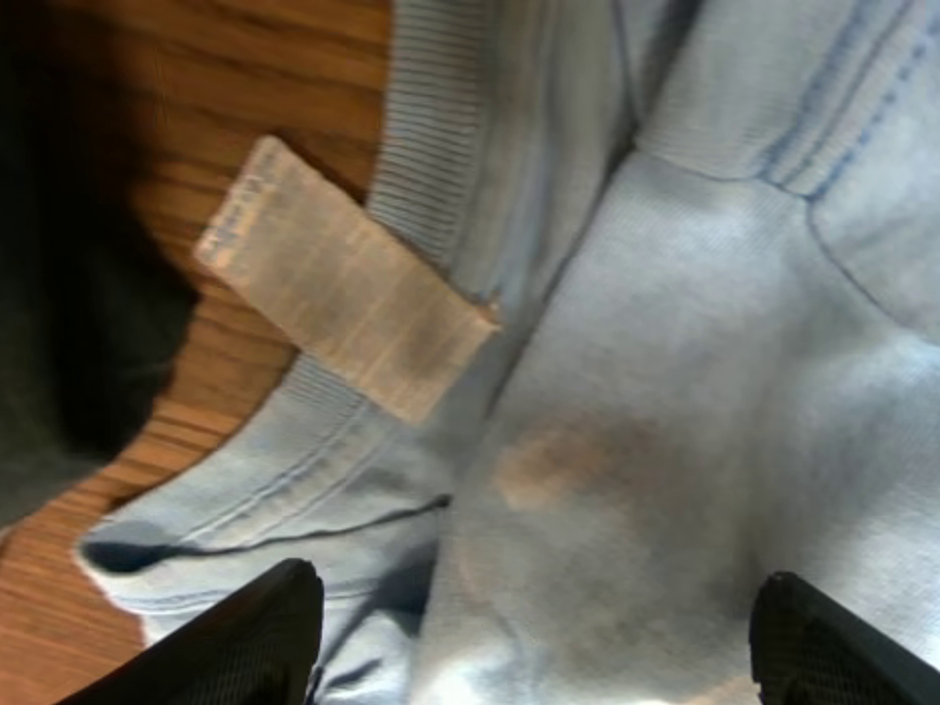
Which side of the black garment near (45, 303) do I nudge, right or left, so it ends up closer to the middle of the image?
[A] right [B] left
B
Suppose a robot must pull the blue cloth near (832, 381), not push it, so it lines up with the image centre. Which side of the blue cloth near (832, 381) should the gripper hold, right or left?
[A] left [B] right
A
